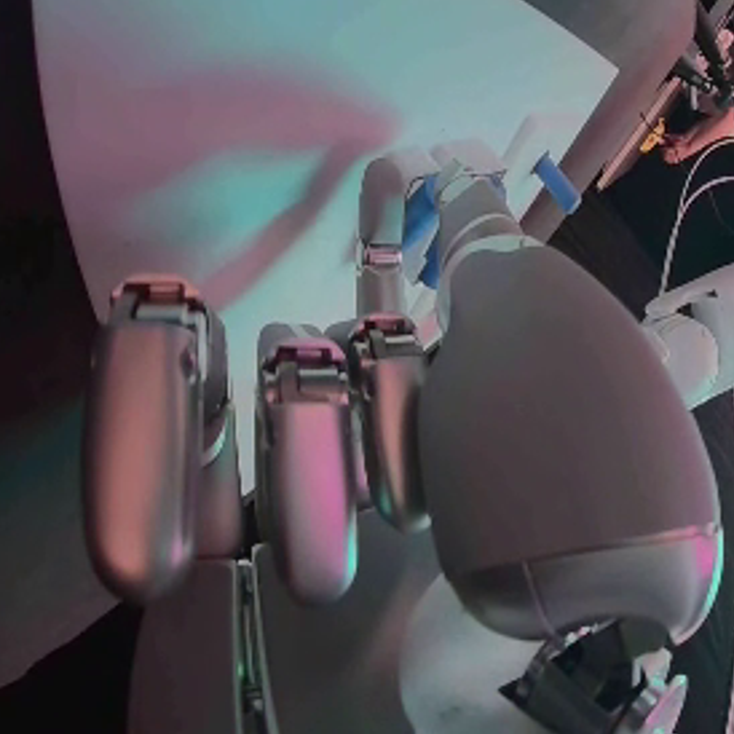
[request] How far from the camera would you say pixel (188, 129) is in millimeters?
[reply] 72 millimetres
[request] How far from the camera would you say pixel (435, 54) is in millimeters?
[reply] 100 millimetres
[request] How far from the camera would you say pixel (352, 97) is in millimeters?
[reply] 95 millimetres
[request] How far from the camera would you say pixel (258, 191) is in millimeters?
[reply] 100 millimetres
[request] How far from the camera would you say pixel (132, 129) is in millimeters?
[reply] 62 millimetres
